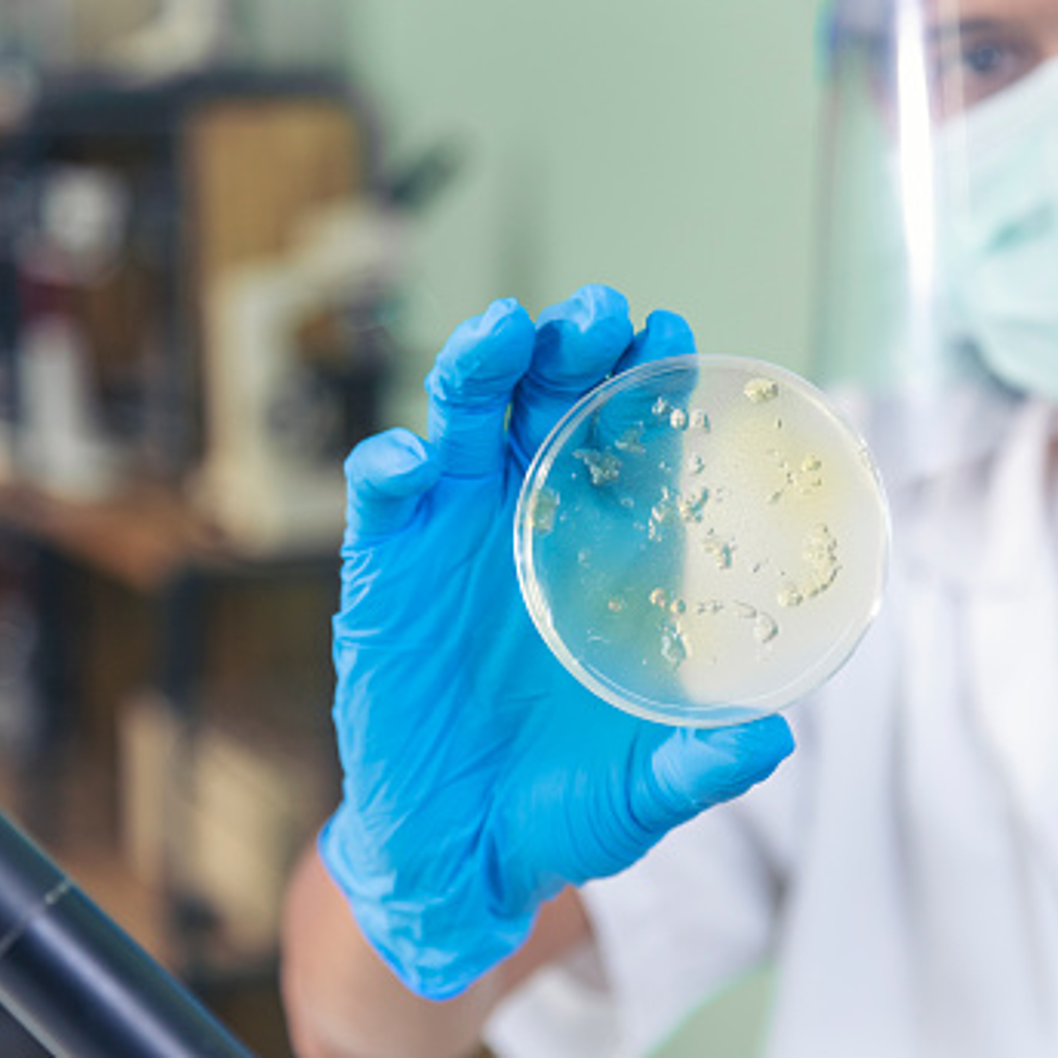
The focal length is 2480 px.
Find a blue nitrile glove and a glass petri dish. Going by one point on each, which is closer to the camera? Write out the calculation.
Blue nitrile glove: pixel (487, 675), depth ~ 67.4 cm
Glass petri dish: pixel (702, 539), depth ~ 59.3 cm
Depths: 59.3 < 67.4
Closer to the camera: glass petri dish
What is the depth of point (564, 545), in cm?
60.0
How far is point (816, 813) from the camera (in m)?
0.827
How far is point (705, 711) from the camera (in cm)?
58.7
